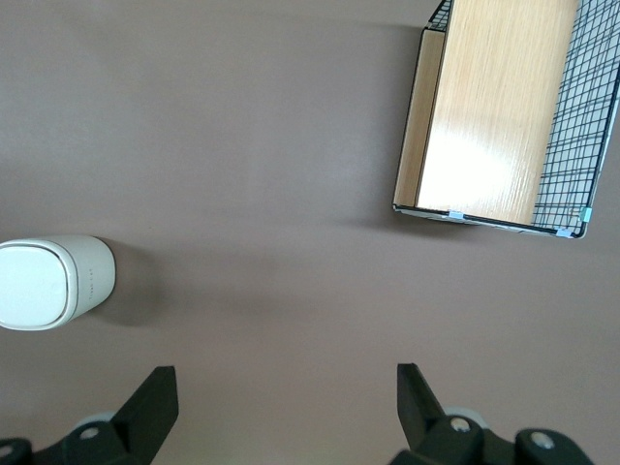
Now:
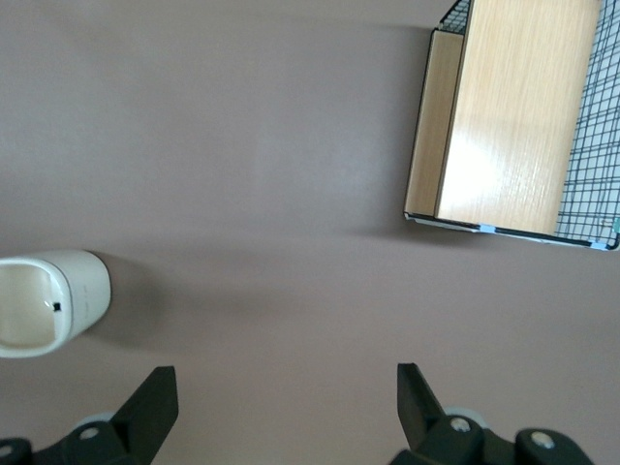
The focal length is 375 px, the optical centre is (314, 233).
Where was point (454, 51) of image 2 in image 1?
[443, 49]
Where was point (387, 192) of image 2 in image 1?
[377, 184]
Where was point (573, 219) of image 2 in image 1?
[547, 210]
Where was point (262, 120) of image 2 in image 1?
[258, 115]
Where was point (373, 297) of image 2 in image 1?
[362, 286]
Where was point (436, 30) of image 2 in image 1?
[426, 29]
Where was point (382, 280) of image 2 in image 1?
[371, 269]
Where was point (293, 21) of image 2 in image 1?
[288, 21]
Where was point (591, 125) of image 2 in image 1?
[565, 119]
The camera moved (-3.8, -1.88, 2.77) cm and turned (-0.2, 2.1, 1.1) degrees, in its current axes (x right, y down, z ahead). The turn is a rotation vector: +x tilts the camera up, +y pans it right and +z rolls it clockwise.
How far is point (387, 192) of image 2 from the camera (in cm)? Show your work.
Same point in image 1: (377, 184)
Lens distortion: small
Without the rotation = (377, 184) rotated by (0.2, -2.1, -1.1) degrees = (362, 182)
Parallax in x = 362 - 387 = -25 px
Pixels from centre = 362 - 314 = 48 px
Depth = (focal length * move right - pixels from centre * move ahead) / parallax = (375 * (-3.8) - 48 * 2.77) / (-25) = (-1425 - 132.96) / (-25) = -1557.96 / (-25) = 62.3 cm
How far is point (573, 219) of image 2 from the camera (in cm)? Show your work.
Same point in image 1: (547, 210)
Lens distortion: small
Without the rotation = (547, 210) rotated by (0.2, -2.1, -1.1) degrees = (528, 205)
Parallax in x = 528 - 573 = -45 px
Pixels from centre = 528 - 314 = 214 px
Depth = (focal length * move right - pixels from centre * move ahead) / parallax = (375 * (-3.8) - 214 * 2.77) / (-45) = (-1425 - 592.78) / (-45) = -2017.78 / (-45) = 44.8 cm
